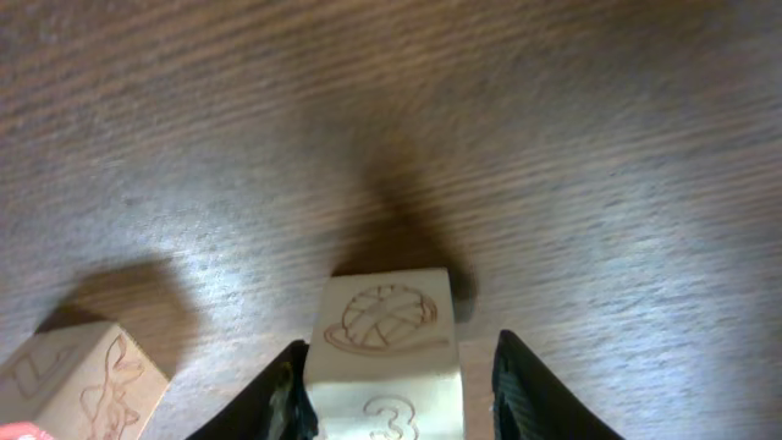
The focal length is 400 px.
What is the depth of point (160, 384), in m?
0.12
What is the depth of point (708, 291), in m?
0.10
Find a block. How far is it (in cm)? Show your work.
Position in the image: (381, 367)
Edge pixels: (305, 363), (457, 353)
Size in pixels = sqrt((457 - 305)**2 + (363 - 353)**2) = 152 px
Actual size ~ 3.0 cm
Depth = focal length * actual size / size in pixels = 400 * 3.0 / 152 = 7.9 cm
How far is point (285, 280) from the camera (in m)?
0.10
